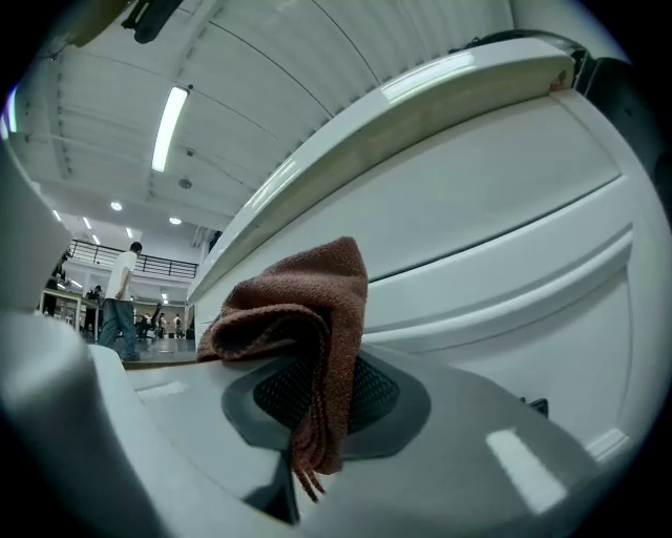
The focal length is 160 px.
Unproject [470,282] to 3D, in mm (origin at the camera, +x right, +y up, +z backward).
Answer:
(76, -10, -74)

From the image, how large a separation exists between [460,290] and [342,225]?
103mm

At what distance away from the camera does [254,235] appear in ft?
0.666

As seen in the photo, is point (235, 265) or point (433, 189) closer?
point (433, 189)

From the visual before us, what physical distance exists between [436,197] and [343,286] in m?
0.088

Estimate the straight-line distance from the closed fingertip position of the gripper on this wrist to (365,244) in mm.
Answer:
77

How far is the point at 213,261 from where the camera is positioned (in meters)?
0.268

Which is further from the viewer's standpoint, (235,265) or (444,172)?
(235,265)

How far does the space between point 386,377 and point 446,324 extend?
0.157 ft

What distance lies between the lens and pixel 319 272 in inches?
3.63

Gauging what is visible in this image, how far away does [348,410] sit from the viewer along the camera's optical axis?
79mm

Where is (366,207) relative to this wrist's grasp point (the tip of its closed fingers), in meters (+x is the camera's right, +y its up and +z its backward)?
(0.032, 0.100, -0.021)

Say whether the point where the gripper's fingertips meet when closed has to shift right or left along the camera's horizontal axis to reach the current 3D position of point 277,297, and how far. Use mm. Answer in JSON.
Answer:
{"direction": "left", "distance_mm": 25}

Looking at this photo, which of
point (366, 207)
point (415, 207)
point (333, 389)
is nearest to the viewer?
point (333, 389)

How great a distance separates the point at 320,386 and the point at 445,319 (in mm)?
83

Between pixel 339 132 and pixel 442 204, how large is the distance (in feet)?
0.324

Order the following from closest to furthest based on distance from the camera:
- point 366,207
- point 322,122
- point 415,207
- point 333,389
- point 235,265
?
1. point 333,389
2. point 415,207
3. point 366,207
4. point 235,265
5. point 322,122

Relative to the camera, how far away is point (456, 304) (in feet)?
0.252

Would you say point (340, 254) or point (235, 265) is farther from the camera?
point (235, 265)

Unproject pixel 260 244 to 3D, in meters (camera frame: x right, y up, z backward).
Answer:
(-0.112, 0.030, -0.222)

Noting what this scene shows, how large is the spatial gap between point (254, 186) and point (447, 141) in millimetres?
3124

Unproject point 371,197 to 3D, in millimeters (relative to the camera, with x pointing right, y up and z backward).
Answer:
(29, 57, -126)

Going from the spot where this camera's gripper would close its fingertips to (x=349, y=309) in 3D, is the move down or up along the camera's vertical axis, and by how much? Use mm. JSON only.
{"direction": "up", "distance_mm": 28}

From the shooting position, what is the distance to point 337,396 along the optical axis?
79 mm

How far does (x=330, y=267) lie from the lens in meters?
0.093

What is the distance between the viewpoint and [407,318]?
92 millimetres

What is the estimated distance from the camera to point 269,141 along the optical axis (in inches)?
70.20
